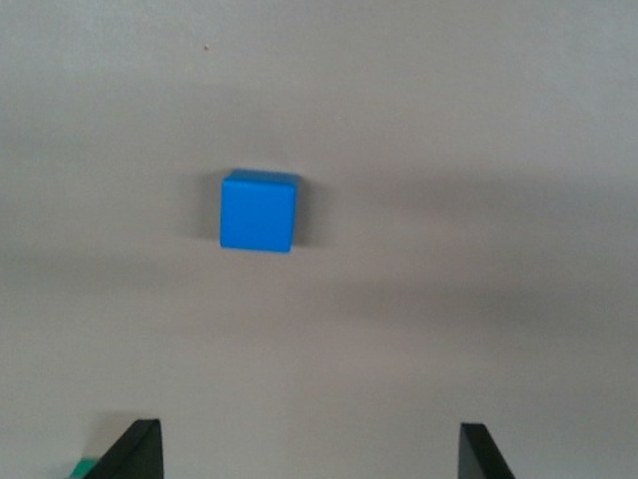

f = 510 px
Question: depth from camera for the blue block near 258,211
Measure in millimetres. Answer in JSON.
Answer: {"answer_mm": 354}

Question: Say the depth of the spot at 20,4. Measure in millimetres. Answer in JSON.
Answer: {"answer_mm": 360}

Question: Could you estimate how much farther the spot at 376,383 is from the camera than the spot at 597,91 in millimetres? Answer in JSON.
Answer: {"answer_mm": 78}

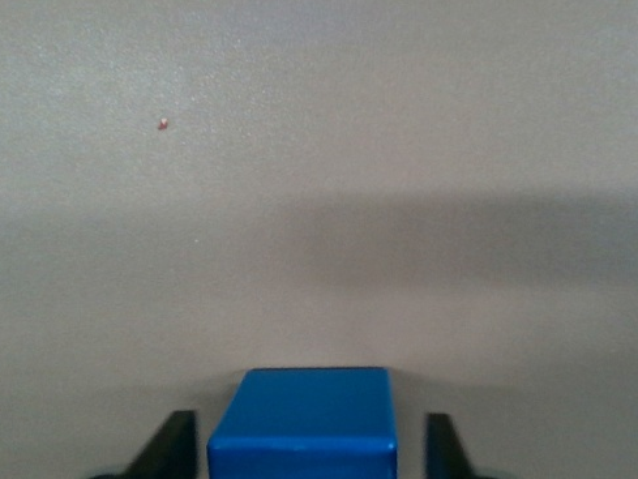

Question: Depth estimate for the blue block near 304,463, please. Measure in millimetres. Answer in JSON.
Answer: {"answer_mm": 132}

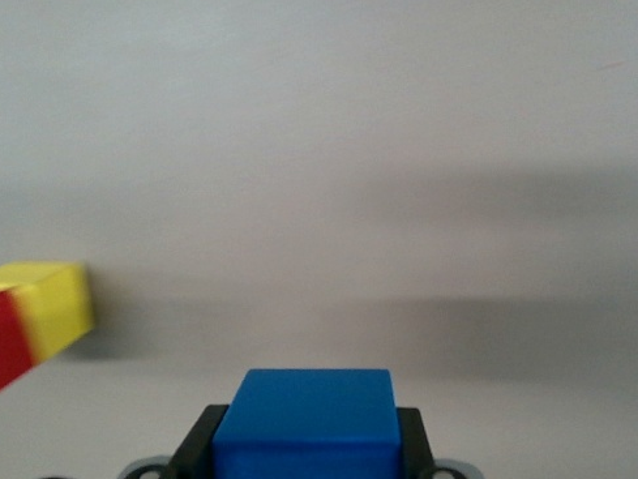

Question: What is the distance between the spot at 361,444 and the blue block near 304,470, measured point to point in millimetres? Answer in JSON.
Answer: {"answer_mm": 16}

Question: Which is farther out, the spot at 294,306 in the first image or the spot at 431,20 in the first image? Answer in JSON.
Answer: {"answer": "spot at 294,306 in the first image"}

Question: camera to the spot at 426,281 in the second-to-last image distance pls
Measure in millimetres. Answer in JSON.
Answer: {"answer_mm": 170}

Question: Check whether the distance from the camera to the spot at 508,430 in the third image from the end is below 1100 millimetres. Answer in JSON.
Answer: {"answer": true}

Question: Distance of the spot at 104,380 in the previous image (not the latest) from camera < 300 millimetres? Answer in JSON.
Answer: {"answer": true}

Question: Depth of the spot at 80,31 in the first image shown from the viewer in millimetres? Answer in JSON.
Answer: {"answer_mm": 365}

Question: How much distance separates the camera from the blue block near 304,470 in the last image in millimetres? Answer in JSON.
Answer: {"answer_mm": 129}

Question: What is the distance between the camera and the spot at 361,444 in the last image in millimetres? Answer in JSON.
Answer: {"answer_mm": 128}

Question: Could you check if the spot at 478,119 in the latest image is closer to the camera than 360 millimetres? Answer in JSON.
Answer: {"answer": true}

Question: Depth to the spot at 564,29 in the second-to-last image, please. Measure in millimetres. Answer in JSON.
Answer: {"answer_mm": 154}

